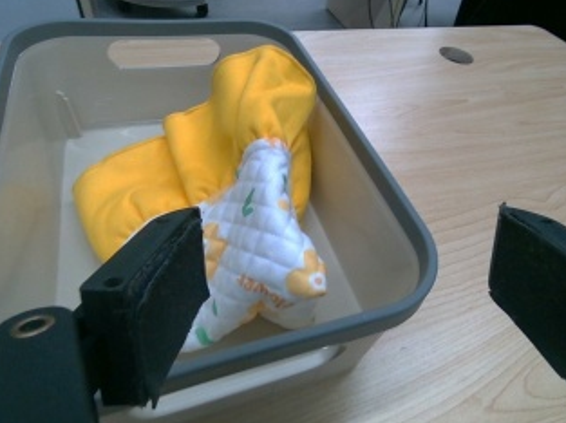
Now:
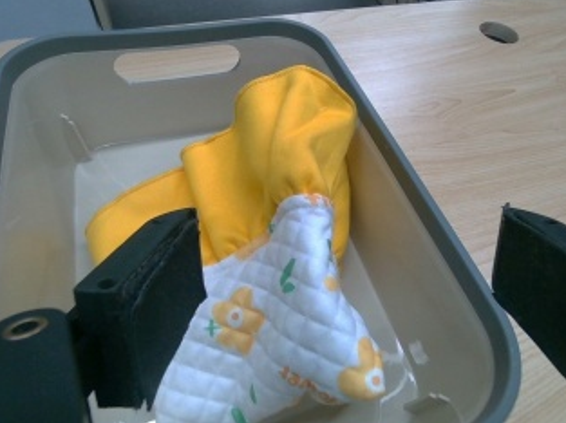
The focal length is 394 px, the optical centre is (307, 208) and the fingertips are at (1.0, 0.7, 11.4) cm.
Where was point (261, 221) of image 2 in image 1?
[230, 172]
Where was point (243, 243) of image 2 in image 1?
[213, 191]
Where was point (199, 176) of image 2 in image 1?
[178, 139]
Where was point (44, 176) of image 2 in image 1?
[38, 147]
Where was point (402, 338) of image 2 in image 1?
[351, 282]
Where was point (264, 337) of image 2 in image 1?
[226, 258]
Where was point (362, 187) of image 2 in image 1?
[322, 156]
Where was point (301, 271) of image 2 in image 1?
[259, 196]
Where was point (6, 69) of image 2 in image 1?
[11, 46]
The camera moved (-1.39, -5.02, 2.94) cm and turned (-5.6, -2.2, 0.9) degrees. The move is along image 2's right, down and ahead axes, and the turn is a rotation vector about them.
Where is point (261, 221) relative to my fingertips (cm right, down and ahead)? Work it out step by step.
In image 1: (230, 172)
Lens distortion: small
Corrected for the turn = (230, 172) rotated by (5.6, 2.2, -0.9) degrees = (244, 134)
Shift in y = 134 - 221 = -87 px
Pixels from centre = 134 - 208 = -74 px
Depth = (focal length * move down - pixels from centre * move ahead) / shift = (394 * (-5.02) - (-74) * 2.94) / (-87) = (-1977.88 - (-217.56)) / (-87) = -1760.32 / (-87) = 20.2 cm
Right of the camera = (x - centre x) * depth / focal length = (261 - 307) * 20.2 / 394 = -2.4 cm
Down from the camera = (y - centre y) * depth / focal length = (221 - 208) * 20.2 / 394 = 0.7 cm
Offset = (right, down, depth) - fingertips = (-2.4, 0.7, 20.2) - (1.0, 0.7, 11.4) = (-3.4, 0.0, 8.8) cm
If I closed now, would that point be between the fingertips? no
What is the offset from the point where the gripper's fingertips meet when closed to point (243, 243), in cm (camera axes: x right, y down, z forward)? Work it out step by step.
In image 1: (213, 191)
Lens distortion: small
Corrected for the turn = (213, 191) rotated by (5.6, 2.2, -0.9) degrees = (228, 154)
Shift in y = 154 - 243 = -89 px
Pixels from centre = 154 - 208 = -54 px
Depth = (focal length * move down - pixels from centre * move ahead) / shift = (394 * (-5.02) - (-54) * 2.94) / (-89) = (-1977.88 - (-158.76)) / (-89) = -1819.12 / (-89) = 20.4 cm
Right of the camera = (x - centre x) * depth / focal length = (243 - 307) * 20.4 / 394 = -3.3 cm
Down from the camera = (y - centre y) * depth / focal length = (243 - 208) * 20.4 / 394 = 1.8 cm
Offset = (right, down, depth) - fingertips = (-3.3, 1.8, 20.4) - (1.0, 0.7, 11.4) = (-4.3, 1.1, 9.0) cm
If I closed now, would that point be between the fingertips? no
